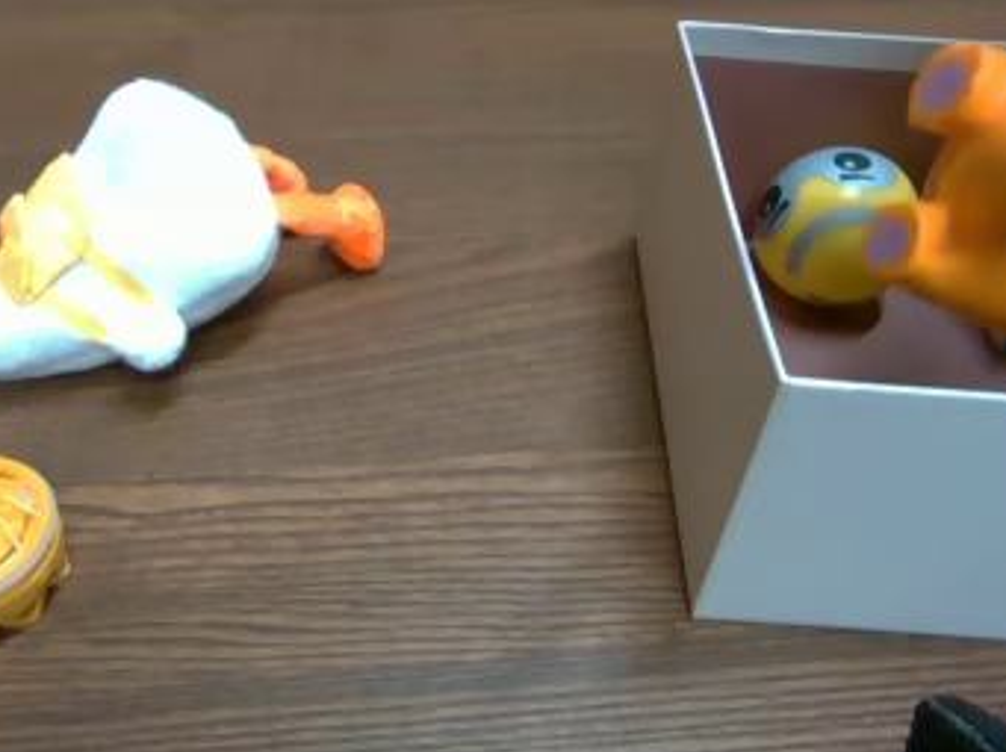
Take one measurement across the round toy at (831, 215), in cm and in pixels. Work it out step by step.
True size ≈ 5.6 cm
Edges: (802, 298), (855, 148)
Size in pixels = √((855 − 802)² + (298 − 148)²) = 159 px
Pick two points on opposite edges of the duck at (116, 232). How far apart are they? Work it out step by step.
True size ≈ 7.6 cm
Edges: (76, 149), (176, 357)
Size in pixels = √((176 − 76)² + (357 − 149)²) = 231 px
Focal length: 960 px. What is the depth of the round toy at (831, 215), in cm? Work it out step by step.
Distance from the camera = focal length × true size / size in pixels = 960 × 5.6 / 159 = 33.8 cm
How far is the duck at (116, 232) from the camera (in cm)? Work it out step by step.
Distance from the camera = focal length × true size / size in pixels = 960 × 7.6 / 231 = 31.6 cm
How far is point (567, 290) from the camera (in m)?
0.38
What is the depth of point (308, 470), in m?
0.30
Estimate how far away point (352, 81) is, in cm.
50.5
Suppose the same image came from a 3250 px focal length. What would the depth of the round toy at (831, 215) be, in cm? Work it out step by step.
Distance from the camera = focal length × true size / size in pixels = 3250 × 5.6 / 159 = 114.5 cm
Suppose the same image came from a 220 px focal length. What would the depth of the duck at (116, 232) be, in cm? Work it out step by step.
Distance from the camera = focal length × true size / size in pixels = 220 × 7.6 / 231 = 7.2 cm
